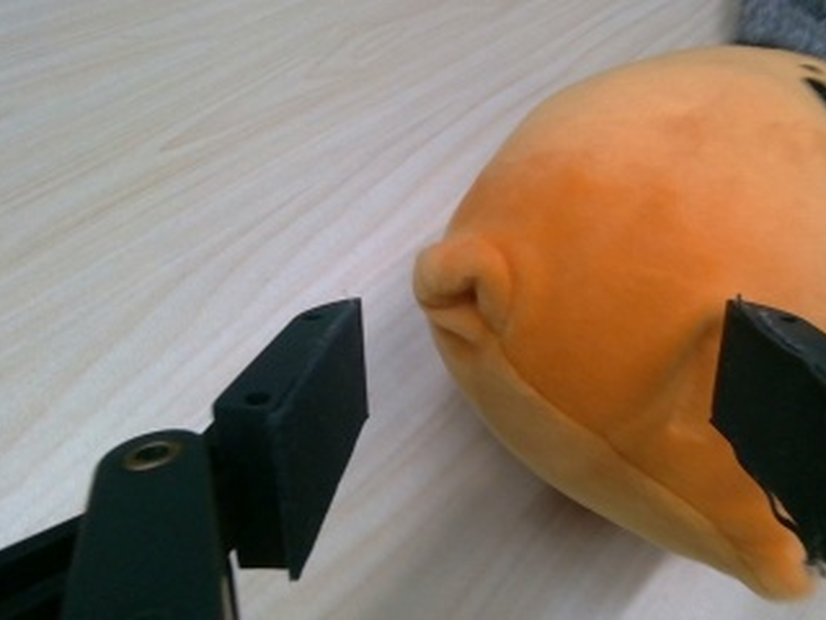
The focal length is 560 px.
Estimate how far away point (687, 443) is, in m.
0.10
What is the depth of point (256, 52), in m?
0.27
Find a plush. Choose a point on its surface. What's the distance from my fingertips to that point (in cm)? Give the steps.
Where the fingertips would meet: pixel (543, 347), depth: about 11.4 cm
Plush: pixel (705, 179), depth: about 10.8 cm
Ahead = object depth - fingertip depth = 10.8 - 11.4 = -0.6 cm
Right of the fingertips: about 3.1 cm
Down from the fingertips: about -3.3 cm
Straight-line distance = sqrt(ahead^2 + right^2 + down^2) = sqrt((-0.6)^2 + 3.1^2 + (-3.3)^2) = 4.6 cm
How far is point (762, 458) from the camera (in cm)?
8.5
